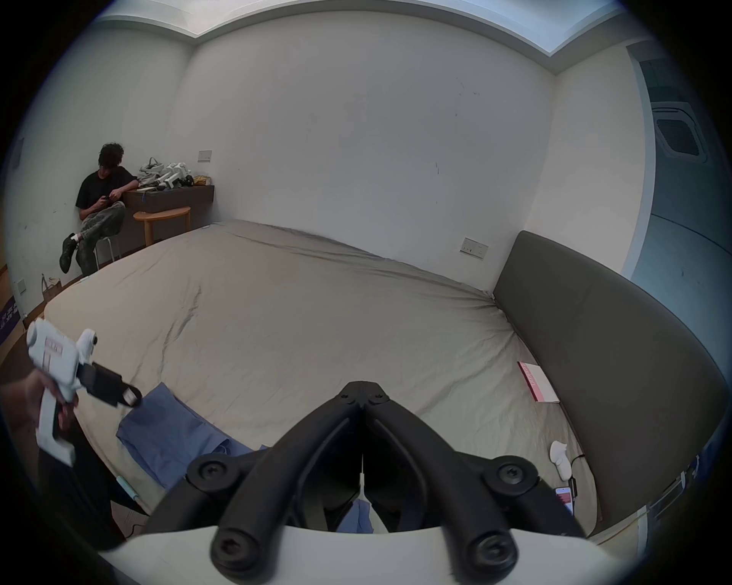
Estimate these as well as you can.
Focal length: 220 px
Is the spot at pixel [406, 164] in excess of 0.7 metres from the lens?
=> Yes.
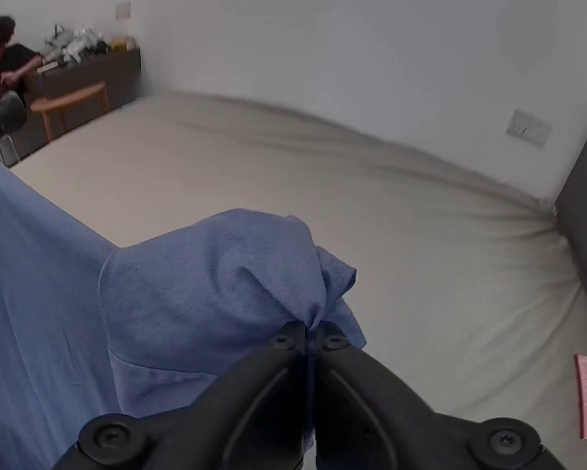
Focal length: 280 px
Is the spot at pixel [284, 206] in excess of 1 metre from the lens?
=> No.
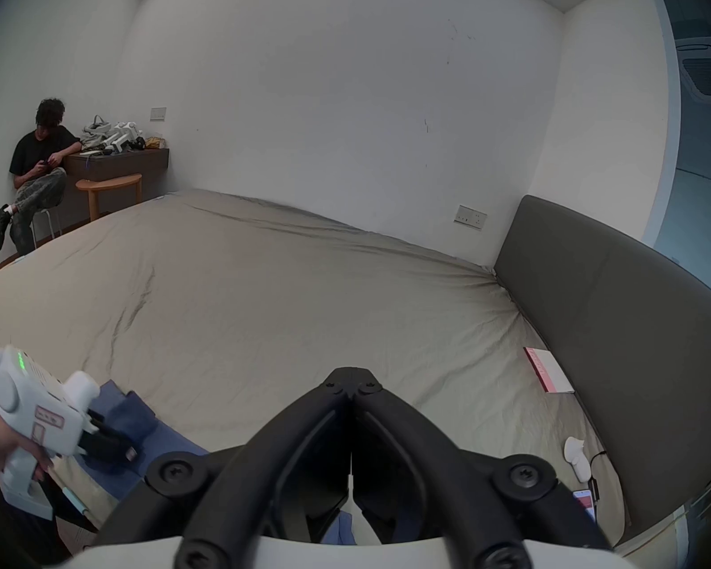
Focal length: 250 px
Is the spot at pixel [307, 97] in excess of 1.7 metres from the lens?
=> No.
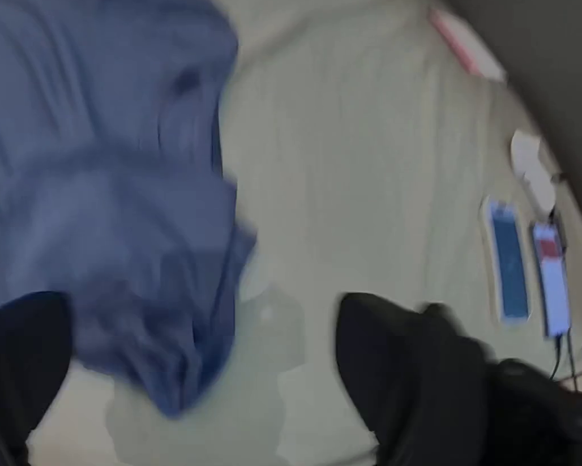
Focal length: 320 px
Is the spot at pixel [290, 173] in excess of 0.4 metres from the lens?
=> No.
